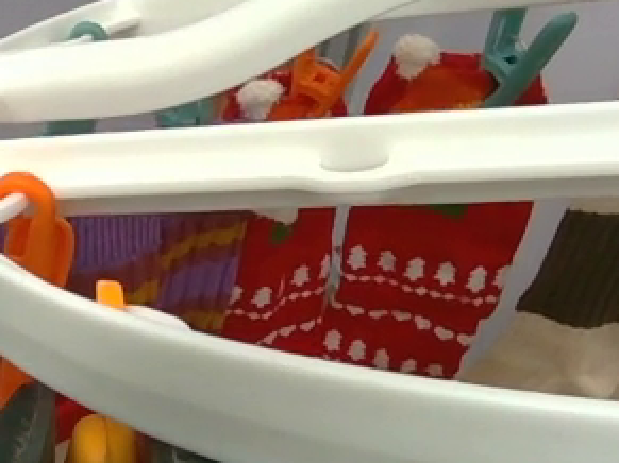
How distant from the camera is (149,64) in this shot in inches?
8.79

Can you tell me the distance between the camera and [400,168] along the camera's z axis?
6.33 inches

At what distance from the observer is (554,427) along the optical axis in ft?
0.336

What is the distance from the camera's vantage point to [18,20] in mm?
585

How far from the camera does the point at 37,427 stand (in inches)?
4.53

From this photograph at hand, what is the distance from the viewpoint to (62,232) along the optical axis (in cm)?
16.8

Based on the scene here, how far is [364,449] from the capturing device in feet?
0.353

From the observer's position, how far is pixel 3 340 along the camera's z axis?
0.455ft

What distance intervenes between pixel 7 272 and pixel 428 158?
7.2cm

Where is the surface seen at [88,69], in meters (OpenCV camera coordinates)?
(-0.055, -0.040, 0.225)

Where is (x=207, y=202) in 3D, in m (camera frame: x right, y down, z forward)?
(-0.019, -0.005, 0.167)

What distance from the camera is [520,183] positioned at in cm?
16.2

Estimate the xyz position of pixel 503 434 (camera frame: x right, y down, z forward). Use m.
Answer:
(0.020, 0.022, 0.103)
